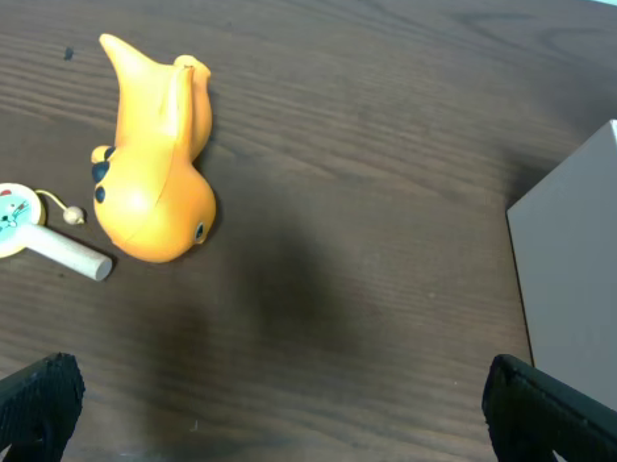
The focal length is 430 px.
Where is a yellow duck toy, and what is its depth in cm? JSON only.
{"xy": [155, 198], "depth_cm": 22.1}
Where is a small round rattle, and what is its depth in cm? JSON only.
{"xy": [0, 217], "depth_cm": 26.0}
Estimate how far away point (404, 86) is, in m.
0.384
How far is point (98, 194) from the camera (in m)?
0.224
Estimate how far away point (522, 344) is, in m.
0.278
